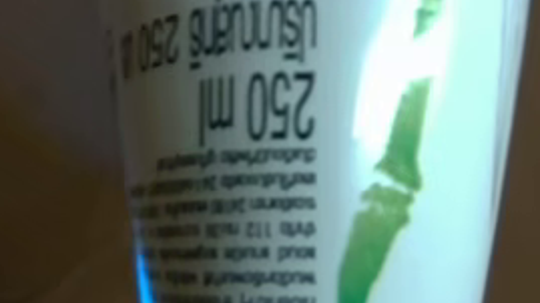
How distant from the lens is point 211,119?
5.7cm

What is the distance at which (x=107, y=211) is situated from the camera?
0.292 metres

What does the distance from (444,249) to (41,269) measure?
30.0cm

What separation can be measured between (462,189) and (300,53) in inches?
0.76

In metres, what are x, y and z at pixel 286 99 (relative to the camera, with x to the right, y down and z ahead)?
(0.001, -0.004, 0.056)

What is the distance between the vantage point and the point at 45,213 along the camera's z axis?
301 mm

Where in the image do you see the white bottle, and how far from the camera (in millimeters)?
[318,231], 55 millimeters

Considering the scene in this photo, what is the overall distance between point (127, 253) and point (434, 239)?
263 millimetres

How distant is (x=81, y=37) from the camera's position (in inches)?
9.59

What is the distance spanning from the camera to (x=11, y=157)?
286 mm

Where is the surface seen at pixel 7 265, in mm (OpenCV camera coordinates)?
(-130, 58, 328)

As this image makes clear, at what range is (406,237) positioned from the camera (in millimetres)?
56

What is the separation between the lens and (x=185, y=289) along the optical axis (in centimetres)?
5.9

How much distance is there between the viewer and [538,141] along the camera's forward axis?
223mm
